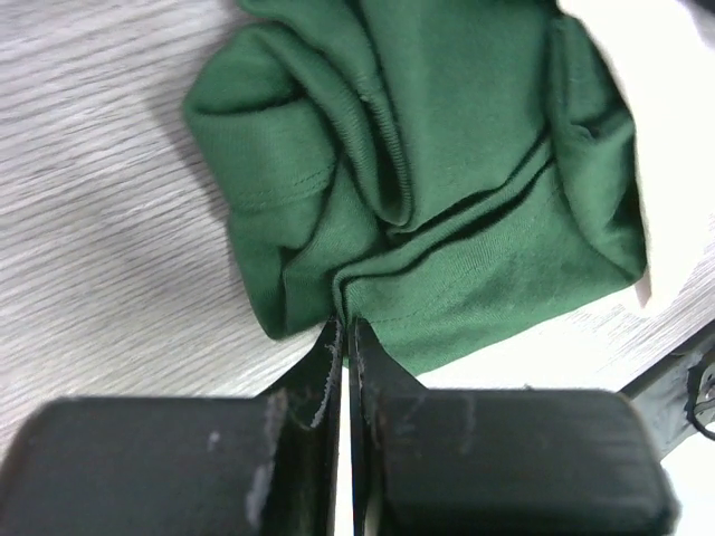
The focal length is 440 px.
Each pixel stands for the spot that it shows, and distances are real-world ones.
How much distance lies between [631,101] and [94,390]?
17.8 cm

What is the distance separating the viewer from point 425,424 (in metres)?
0.033

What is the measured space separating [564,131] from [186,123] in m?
0.105

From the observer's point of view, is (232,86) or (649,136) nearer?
(232,86)

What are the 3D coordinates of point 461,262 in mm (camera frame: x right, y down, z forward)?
(33, -2, 139)

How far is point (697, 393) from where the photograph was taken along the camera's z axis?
329 mm

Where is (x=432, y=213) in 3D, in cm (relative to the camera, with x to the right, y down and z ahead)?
(2.1, -1.6, 12.4)

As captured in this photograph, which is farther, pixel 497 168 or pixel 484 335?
pixel 484 335

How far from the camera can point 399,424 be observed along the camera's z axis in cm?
3.3

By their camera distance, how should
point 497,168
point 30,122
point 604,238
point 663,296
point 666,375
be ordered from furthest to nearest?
point 666,375 → point 663,296 → point 604,238 → point 497,168 → point 30,122

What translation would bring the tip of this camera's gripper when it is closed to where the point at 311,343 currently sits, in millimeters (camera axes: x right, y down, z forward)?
(-14, 8, 8)

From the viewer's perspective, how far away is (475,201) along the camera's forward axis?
13.2 centimetres

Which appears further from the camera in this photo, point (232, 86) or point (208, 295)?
point (208, 295)

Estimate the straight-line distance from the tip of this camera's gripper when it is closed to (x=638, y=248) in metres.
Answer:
0.107

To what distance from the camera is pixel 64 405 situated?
0.110 ft

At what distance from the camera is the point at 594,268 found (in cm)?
15.9

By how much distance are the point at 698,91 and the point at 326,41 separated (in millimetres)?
114

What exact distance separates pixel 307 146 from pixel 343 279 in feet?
0.136

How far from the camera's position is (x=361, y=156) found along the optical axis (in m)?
0.112

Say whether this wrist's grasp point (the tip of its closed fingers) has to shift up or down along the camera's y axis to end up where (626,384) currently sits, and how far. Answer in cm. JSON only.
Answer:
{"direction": "down", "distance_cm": 5.8}

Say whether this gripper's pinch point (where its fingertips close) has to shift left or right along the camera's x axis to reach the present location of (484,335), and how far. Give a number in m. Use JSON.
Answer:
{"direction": "right", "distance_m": 0.050}

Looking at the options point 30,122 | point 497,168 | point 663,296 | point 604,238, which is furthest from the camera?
point 663,296

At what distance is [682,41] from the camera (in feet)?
0.407

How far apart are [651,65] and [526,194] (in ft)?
0.159

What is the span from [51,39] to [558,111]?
129 millimetres

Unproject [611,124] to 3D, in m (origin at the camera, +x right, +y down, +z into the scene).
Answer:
(0.075, -0.043, 0.128)

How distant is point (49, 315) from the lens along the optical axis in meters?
0.114
